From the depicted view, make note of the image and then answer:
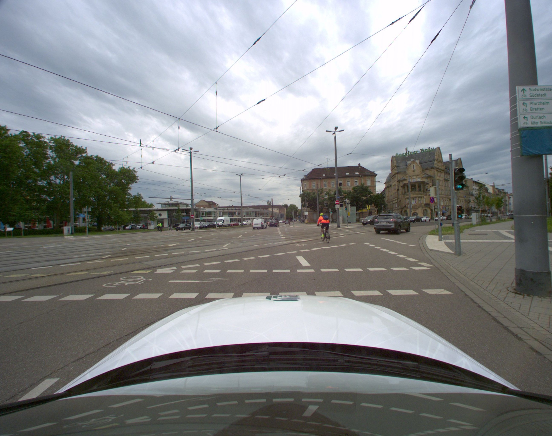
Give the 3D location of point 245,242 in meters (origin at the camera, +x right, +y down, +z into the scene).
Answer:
(-2.22, 1.61, 13.19)

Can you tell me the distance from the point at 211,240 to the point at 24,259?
362 inches

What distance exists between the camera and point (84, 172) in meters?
43.2

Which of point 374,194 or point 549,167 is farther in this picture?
point 374,194

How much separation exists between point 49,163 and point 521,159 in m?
58.4

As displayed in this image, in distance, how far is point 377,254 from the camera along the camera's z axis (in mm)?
8188

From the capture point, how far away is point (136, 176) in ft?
195

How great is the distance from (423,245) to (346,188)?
63.6 m

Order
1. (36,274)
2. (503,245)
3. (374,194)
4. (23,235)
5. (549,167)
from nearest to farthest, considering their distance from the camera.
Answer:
1. (36,274)
2. (503,245)
3. (23,235)
4. (549,167)
5. (374,194)

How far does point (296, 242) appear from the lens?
1242 cm

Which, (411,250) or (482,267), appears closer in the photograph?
(482,267)

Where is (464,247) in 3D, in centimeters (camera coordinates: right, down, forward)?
(789, 131, 884)

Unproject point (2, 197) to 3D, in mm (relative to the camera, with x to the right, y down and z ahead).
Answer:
(-47199, -3277, 35078)

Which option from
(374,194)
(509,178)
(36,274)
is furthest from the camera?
(374,194)

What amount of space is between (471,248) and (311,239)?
25.7ft

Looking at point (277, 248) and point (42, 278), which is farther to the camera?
point (277, 248)

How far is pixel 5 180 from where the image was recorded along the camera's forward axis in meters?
33.5

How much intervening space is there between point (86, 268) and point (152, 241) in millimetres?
11260

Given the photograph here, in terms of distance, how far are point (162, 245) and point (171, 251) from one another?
359 cm

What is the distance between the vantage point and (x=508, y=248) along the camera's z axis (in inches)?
316

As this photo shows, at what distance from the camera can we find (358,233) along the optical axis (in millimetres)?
17499

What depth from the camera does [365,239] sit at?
13.3 m

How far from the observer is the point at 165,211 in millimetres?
77447
